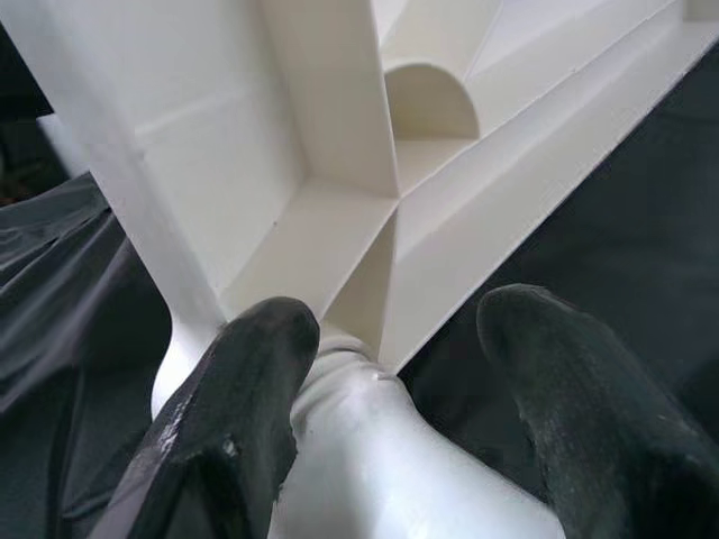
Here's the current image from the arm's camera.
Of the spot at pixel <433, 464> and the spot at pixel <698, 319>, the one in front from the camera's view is the spot at pixel <433, 464>.
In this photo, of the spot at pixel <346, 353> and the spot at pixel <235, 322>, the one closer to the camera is the spot at pixel <235, 322>.
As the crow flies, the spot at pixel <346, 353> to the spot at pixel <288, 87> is 6.6 centimetres.
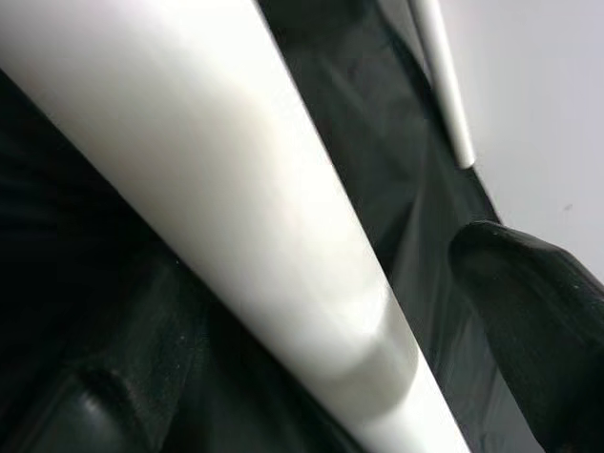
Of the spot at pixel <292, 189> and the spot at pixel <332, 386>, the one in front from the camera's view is the spot at pixel <292, 189>.
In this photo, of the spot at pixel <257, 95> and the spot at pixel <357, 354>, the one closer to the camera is the spot at pixel <257, 95>.
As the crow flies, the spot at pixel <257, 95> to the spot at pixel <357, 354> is 6.0 centimetres.
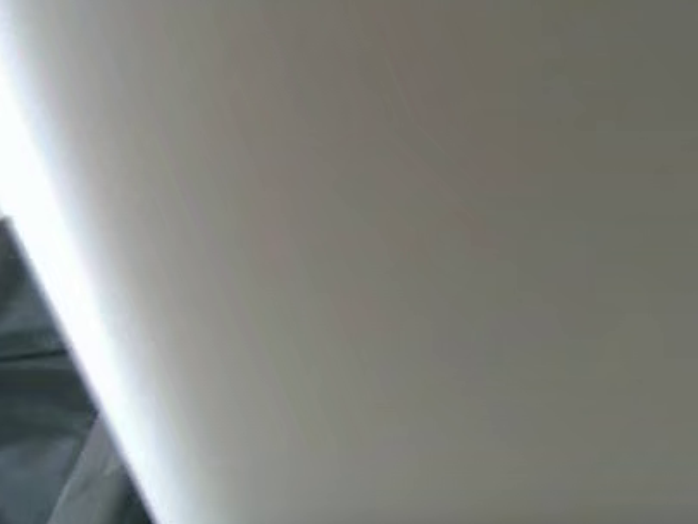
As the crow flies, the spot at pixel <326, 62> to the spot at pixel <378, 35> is 0.5 centimetres.
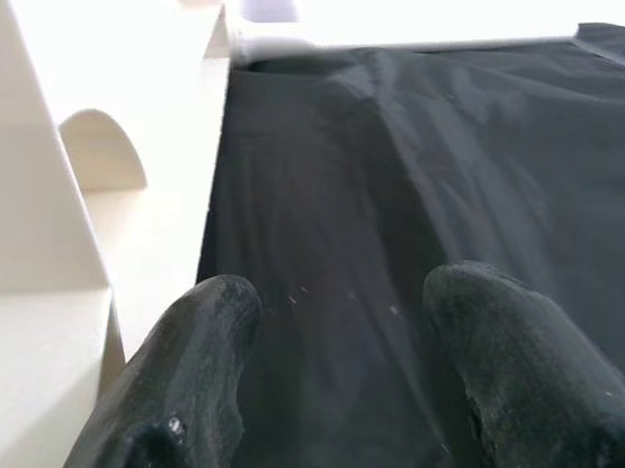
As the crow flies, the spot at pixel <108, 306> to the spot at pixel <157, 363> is 3.6 centimetres.
